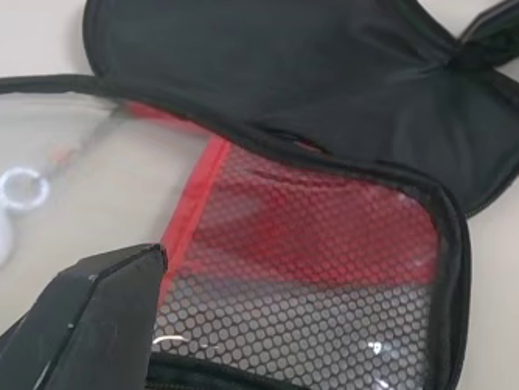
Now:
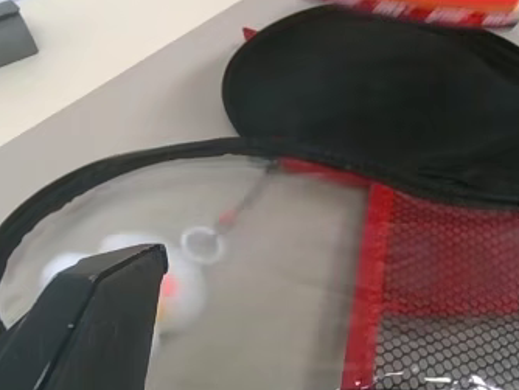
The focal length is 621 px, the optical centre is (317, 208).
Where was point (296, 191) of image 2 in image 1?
[134, 138]
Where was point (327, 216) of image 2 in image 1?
[158, 167]
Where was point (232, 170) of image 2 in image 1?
[72, 109]
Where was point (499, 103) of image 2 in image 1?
[365, 61]
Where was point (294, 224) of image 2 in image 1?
[125, 173]
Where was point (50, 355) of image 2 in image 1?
on the gripper
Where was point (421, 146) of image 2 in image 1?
[274, 100]
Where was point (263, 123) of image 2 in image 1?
[113, 60]
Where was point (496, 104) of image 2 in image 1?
[362, 63]
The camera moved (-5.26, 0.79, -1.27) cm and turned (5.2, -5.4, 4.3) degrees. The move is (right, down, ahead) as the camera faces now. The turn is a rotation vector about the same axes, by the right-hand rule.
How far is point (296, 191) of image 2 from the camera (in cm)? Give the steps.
In image 1: (134, 138)
Lens distortion: small
Corrected for the turn = (134, 138) rotated by (-5.2, 5.4, -4.3) degrees = (194, 207)
Parallax in x = 194 − 296 = -102 px
Pixels from centre = 194 − 317 = -123 px
Depth = (focal length × move right − pixels from centre × move ahead) / parallax = (621 × (-5.26) − (-123) × (-1.27)) / (-102) = (-3266.46 − 156.21) / (-102) = -3422.67 / (-102) = 33.6 cm
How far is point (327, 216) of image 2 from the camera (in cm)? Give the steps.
In image 1: (158, 167)
Lens distortion: small
Corrected for the turn = (158, 167) rotated by (-5.2, 5.4, -4.3) degrees = (219, 233)
Parallax in x = 219 − 327 = -108 px
Pixels from centre = 219 − 317 = -98 px
Depth = (focal length × move right − pixels from centre × move ahead) / parallax = (621 × (-5.26) − (-98) × (-1.27)) / (-108) = (-3266.46 − 124.46) / (-108) = -3390.92 / (-108) = 31.4 cm
